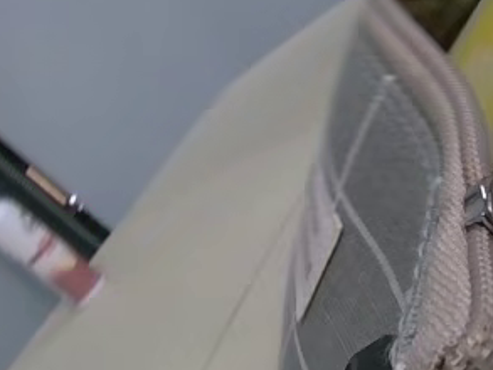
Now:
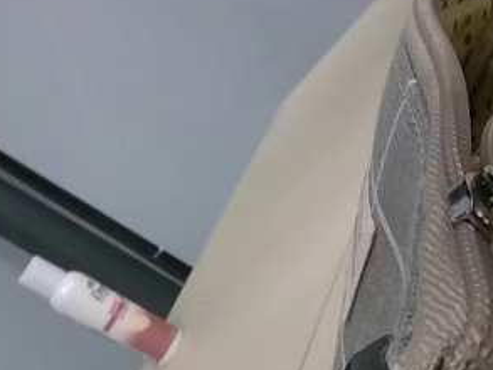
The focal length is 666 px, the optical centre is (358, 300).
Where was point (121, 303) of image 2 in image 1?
[50, 240]
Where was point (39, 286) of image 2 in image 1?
out of view
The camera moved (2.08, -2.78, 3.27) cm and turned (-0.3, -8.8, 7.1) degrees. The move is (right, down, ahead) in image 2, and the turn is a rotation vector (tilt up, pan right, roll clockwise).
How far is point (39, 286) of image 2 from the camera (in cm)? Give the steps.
Same point in image 1: out of view, so can't triangulate
Depth by eye ≈ 48.4 cm
